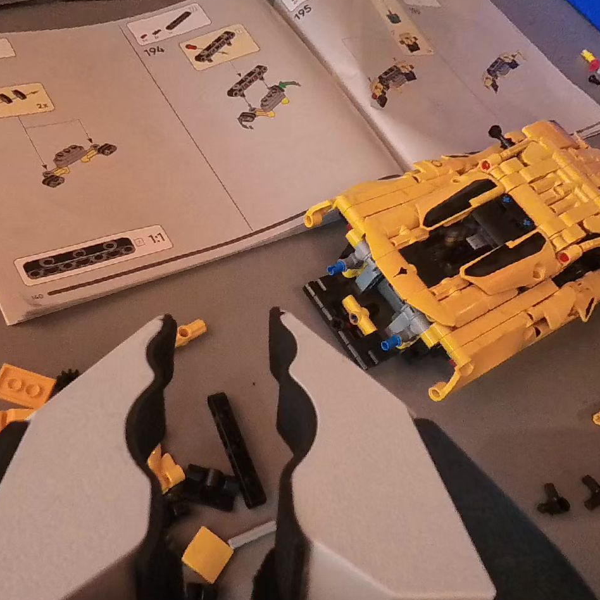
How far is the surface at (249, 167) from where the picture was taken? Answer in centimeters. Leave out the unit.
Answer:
32.2
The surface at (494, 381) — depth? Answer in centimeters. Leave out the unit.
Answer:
30.9
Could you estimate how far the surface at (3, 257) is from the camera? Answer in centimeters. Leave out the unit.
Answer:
23.2
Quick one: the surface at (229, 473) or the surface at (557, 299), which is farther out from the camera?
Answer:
surface at (557, 299)
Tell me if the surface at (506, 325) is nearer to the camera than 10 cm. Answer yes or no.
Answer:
No
